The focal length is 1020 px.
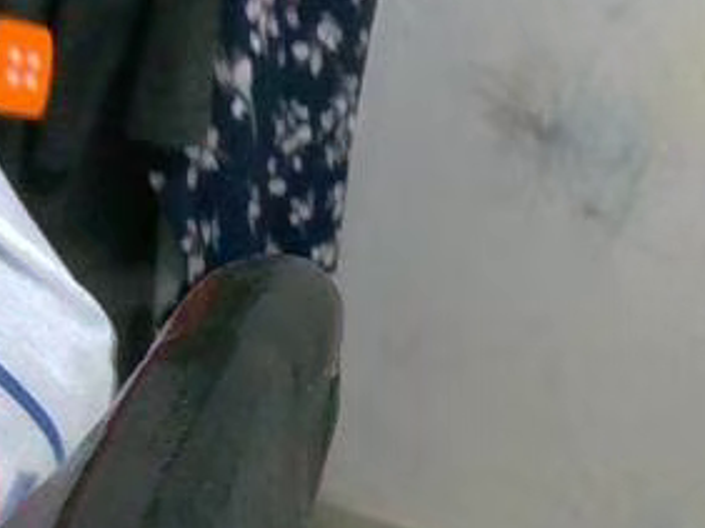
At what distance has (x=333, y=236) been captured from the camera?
117.8 cm

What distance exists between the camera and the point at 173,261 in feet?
2.98

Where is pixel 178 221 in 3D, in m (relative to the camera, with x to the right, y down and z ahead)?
(-0.139, -0.034, 0.879)

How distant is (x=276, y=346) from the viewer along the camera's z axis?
0.269 ft

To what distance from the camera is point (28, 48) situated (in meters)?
0.74

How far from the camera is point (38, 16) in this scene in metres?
0.78

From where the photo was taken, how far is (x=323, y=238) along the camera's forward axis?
3.827ft

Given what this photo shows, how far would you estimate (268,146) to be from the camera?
0.92m

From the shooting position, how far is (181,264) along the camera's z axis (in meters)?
0.90

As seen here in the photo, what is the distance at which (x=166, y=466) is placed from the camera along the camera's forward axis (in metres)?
0.07

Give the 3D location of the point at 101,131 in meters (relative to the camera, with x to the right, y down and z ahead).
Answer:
(-0.195, -0.105, 0.855)

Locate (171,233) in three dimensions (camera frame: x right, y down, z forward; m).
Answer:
(-0.147, -0.024, 0.889)
